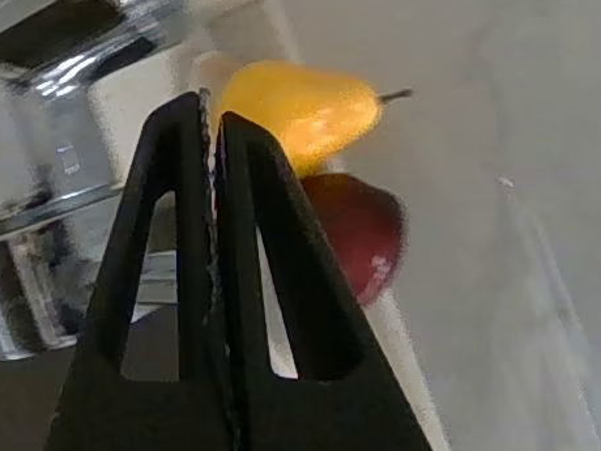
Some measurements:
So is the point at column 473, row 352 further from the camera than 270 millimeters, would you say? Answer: yep
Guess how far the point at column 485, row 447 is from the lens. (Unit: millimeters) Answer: around 589 millimeters
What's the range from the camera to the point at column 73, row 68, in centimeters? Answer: around 21.3 centimeters
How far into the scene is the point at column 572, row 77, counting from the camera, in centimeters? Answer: around 53.9 centimeters
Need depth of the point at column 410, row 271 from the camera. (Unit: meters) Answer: around 0.581 meters
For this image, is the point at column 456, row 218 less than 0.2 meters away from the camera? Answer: nope
